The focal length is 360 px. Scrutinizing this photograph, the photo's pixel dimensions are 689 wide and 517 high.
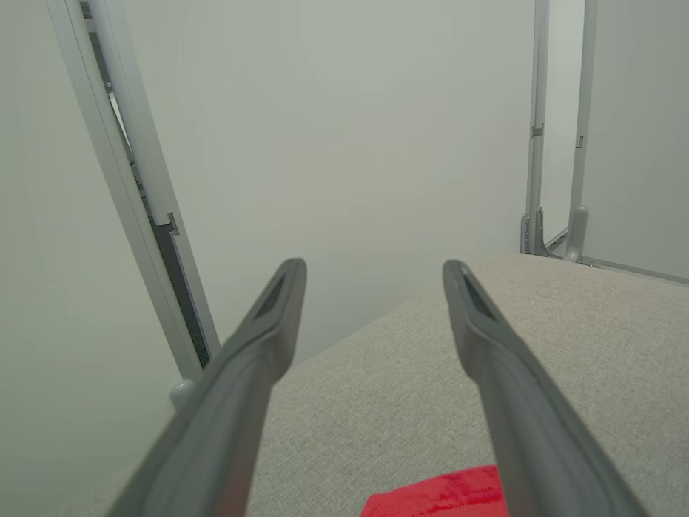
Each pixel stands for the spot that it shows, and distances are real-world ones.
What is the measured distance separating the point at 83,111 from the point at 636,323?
0.692m

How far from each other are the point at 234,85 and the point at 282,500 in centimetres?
53.7

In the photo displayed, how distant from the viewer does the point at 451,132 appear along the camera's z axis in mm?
838

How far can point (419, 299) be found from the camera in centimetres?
49.8

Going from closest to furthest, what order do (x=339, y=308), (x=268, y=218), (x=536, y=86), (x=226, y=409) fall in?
(x=226, y=409), (x=268, y=218), (x=339, y=308), (x=536, y=86)

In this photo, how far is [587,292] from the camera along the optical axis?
0.431 meters

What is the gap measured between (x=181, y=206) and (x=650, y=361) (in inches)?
23.93

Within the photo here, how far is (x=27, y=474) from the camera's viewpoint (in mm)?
516

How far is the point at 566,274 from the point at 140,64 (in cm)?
63.9

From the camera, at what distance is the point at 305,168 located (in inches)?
26.02

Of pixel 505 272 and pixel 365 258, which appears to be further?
pixel 365 258

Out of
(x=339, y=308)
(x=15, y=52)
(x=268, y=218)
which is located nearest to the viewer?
(x=15, y=52)

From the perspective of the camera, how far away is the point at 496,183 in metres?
0.989

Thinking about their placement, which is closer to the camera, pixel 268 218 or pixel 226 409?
pixel 226 409

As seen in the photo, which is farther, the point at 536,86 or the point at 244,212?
the point at 536,86

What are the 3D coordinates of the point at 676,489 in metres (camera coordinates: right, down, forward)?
(0.211, 0.149, 0.207)

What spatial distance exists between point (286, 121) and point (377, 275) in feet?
1.249

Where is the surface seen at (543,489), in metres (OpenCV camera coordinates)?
(0.030, 0.035, 0.052)

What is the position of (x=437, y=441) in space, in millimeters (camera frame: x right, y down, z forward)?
(71, 140, 275)

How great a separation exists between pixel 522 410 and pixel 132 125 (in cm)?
57.8

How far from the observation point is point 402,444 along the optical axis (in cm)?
27.8

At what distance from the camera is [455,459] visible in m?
0.258

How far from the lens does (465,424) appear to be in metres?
0.283
